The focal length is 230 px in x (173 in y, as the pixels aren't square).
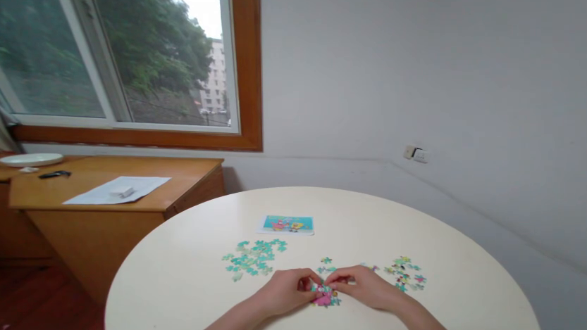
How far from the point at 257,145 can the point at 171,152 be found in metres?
0.55

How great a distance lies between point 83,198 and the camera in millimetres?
748

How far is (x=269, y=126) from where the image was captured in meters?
1.41

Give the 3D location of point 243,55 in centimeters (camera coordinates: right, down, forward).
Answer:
(-25.8, -74.0, 129.6)

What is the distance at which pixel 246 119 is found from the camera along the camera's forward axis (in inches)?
56.10

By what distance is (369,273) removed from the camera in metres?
0.32

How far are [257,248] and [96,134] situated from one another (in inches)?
60.73

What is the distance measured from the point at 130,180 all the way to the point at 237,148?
678 mm

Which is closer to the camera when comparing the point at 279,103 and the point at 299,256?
the point at 299,256

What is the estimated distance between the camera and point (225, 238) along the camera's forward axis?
0.50 metres

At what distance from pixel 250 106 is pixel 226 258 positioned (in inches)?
46.99

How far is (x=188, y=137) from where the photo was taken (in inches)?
57.48

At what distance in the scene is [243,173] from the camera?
1.53m

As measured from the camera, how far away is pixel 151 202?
2.437ft

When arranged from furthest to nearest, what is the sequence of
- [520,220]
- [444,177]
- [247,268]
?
[444,177] → [520,220] → [247,268]

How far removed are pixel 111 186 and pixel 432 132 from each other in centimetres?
143.8

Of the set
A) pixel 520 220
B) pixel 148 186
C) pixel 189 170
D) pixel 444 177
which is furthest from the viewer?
pixel 189 170

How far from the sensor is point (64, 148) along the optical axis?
1.47 metres

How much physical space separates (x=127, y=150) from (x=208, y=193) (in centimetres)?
71.0

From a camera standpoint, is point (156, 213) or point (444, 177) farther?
point (444, 177)

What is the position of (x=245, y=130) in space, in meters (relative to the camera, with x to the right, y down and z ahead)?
(-0.293, -0.272, 1.449)

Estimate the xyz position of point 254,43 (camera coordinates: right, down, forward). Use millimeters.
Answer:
(-194, -800, 1271)
